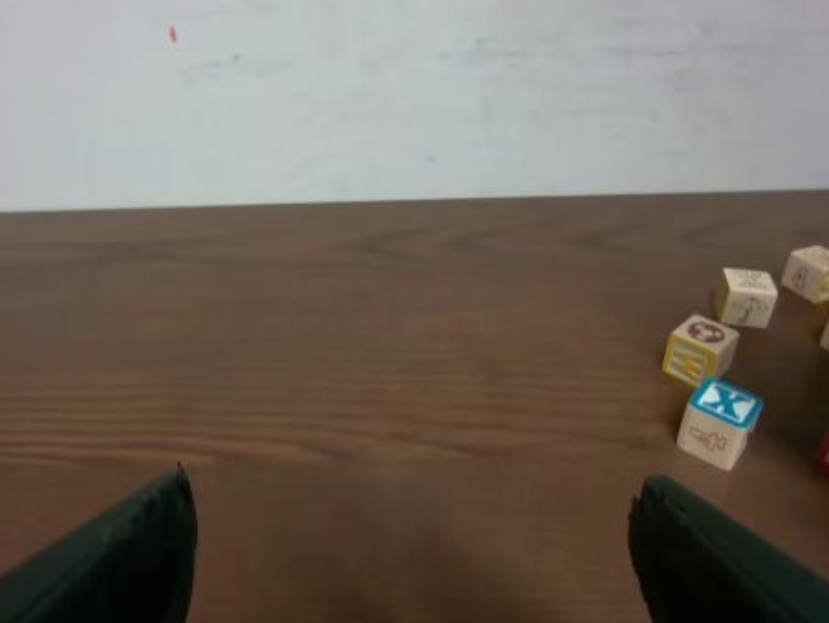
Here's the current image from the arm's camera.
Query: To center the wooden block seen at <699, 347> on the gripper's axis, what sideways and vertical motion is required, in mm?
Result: Right by 166 millimeters / down by 107 millimeters
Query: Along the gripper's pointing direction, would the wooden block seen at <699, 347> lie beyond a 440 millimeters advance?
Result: Nope
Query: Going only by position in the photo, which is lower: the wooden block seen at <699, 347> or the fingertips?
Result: The fingertips
